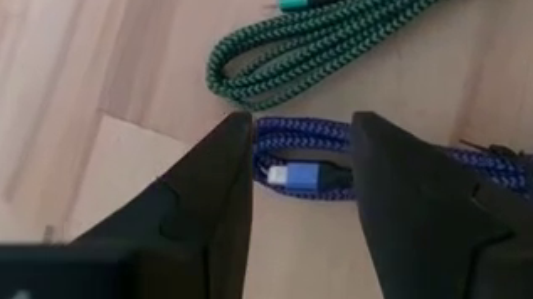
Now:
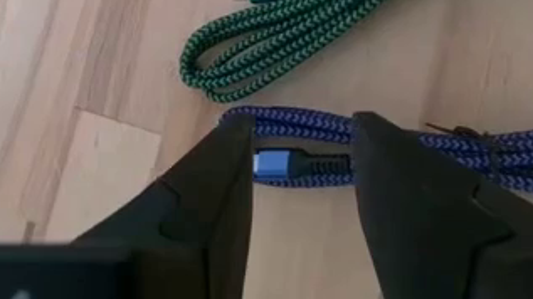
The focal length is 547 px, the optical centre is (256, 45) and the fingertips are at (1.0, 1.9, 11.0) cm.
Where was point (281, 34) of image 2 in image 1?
[312, 44]
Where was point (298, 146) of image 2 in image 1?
[327, 159]
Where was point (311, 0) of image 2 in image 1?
[344, 11]
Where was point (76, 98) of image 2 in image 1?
[98, 101]
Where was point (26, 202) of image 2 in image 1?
[45, 205]
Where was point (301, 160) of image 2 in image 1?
[331, 173]
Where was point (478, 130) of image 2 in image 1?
[514, 149]
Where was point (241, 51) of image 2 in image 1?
[270, 60]
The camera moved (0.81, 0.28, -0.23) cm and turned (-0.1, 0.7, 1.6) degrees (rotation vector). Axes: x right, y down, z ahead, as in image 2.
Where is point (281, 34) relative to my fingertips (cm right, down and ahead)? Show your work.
Match in image 1: (312, 44)
Lens distortion: small
Without the rotation = (312, 44) rotated by (0.1, -0.7, -1.6) degrees = (305, 42)
Disparity in x = 305 − 281 = 24 px
Pixels from centre = 305 − 256 = 49 px
Depth = (focal length × move right − pixels from centre × move ahead) / disparity = (547 × 0.81 − 49 × (-0.23)) / 24 = (443.07 − (-11.27)) / 24 = 454.34 / 24 = 18.9 cm
Right of the camera = (x − centre x) × depth / focal length = (281 − 256) × 18.9 / 547 = 0.9 cm
Down from the camera = (y − centre y) × depth / focal length = (34 − 45) × 18.9 / 547 = -0.4 cm
From the fingertips = (right, down, depth) − fingertips = (0.9, -0.4, 18.9) − (1.0, 1.9, 11.0) = (-0.1, -2.3, 7.9) cm
If I closed now, would that point be between the fingertips? no
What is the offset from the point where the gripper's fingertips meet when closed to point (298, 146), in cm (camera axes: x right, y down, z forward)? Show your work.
Match in image 1: (327, 159)
Lens distortion: small
Without the rotation = (327, 159) rotated by (0.1, -0.7, -1.6) degrees = (323, 156)
Disparity in x = 323 − 298 = 25 px
Pixels from centre = 323 − 256 = 67 px
Depth = (focal length × move right − pixels from centre × move ahead) / disparity = (547 × 0.81 − 67 × (-0.23)) / 25 = (443.07 − (-15.41)) / 25 = 458.48 / 25 = 18.3 cm
Right of the camera = (x − centre x) × depth / focal length = (298 − 256) × 18.3 / 547 = 1.4 cm
Down from the camera = (y − centre y) × depth / focal length = (146 − 45) × 18.3 / 547 = 3.4 cm
From the fingertips = (right, down, depth) − fingertips = (1.4, 3.4, 18.3) − (1.0, 1.9, 11.0) = (0.4, 1.5, 7.3) cm
If I closed now, would that point be between the fingertips? no
